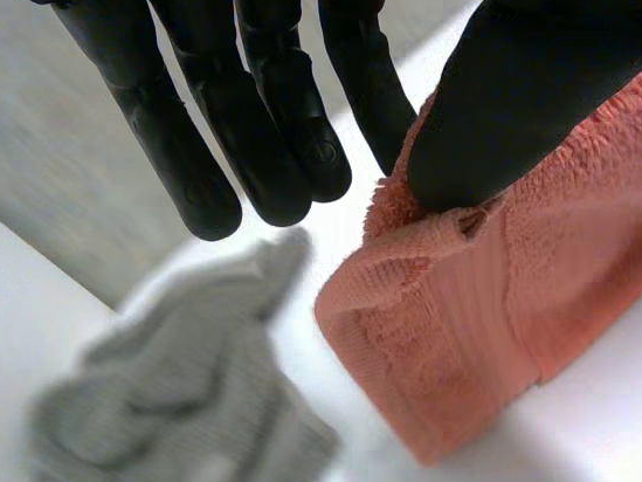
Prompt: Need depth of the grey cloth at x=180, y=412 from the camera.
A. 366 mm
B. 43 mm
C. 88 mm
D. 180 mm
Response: A.

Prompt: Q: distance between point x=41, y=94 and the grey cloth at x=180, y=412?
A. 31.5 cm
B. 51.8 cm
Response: B.

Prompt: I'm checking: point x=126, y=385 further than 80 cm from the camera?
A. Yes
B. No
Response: B.

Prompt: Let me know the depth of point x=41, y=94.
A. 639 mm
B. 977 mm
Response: A.

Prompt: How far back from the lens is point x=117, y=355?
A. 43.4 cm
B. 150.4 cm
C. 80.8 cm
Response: A.

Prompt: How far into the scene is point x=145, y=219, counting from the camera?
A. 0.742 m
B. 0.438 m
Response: A.

